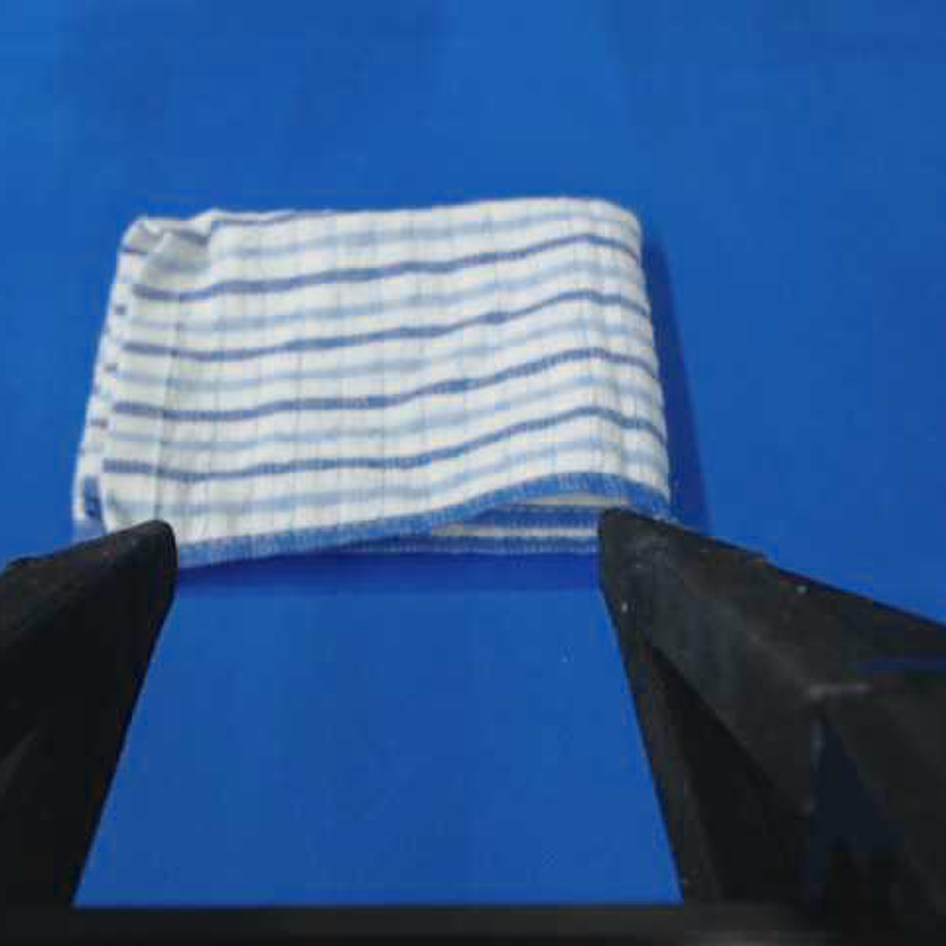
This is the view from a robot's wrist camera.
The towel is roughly 17.5 cm across.
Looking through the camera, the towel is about 39.4 cm away.
